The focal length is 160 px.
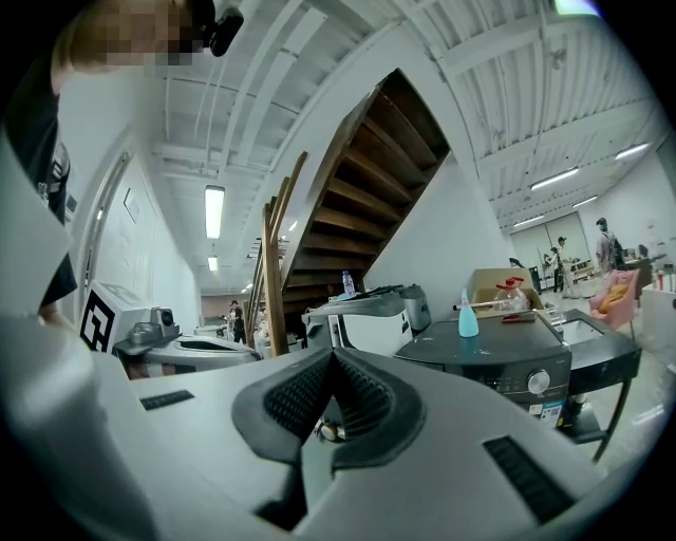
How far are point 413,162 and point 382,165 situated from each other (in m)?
0.47

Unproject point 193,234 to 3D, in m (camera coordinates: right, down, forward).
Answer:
(-2.734, -0.643, 2.376)

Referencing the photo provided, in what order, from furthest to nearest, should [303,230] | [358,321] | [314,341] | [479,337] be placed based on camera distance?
[303,230]
[314,341]
[358,321]
[479,337]

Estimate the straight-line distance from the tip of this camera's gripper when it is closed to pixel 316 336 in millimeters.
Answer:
1042

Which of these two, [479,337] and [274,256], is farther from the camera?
[274,256]

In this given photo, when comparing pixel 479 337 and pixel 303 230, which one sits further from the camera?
pixel 303 230

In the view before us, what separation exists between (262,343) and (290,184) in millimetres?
1961

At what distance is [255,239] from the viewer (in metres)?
3.06

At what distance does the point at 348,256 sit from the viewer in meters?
2.18

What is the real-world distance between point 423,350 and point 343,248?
140.7cm

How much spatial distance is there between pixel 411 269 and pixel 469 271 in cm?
69.2

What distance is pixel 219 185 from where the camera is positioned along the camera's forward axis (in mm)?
1349

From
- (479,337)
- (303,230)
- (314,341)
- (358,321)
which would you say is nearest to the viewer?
(479,337)

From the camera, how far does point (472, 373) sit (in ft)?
1.09

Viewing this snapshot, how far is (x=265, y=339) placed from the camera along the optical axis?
183.8 centimetres

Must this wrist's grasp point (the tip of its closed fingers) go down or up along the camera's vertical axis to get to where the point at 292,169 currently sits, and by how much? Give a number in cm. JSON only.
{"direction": "up", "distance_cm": 103.9}

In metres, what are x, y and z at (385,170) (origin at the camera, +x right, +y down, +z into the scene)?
(0.481, -1.000, 1.454)

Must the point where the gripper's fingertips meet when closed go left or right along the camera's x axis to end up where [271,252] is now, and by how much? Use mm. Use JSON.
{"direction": "left", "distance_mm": 762}

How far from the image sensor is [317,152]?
1.27 meters

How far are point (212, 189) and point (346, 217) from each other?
1415 mm

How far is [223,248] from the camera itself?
3195mm

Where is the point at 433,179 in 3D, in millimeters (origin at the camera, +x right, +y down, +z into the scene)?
(1195, -1113, 1670)

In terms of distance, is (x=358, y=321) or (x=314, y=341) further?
(x=314, y=341)

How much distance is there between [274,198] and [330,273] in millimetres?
1216

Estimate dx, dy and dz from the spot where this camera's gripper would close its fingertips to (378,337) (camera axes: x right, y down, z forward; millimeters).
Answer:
(230, 330, 713)

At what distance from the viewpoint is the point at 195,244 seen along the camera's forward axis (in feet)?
8.96

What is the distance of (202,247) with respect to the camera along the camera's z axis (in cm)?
292.6
